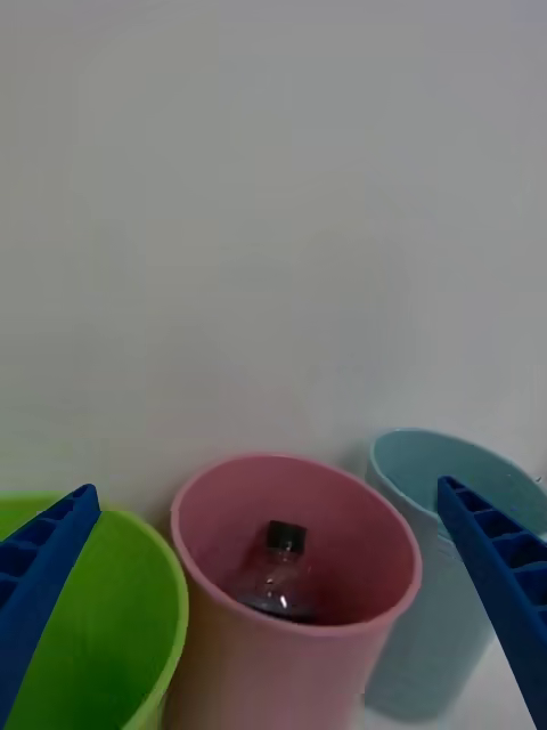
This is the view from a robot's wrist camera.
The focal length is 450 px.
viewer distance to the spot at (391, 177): 367 mm
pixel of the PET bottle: (274, 569)
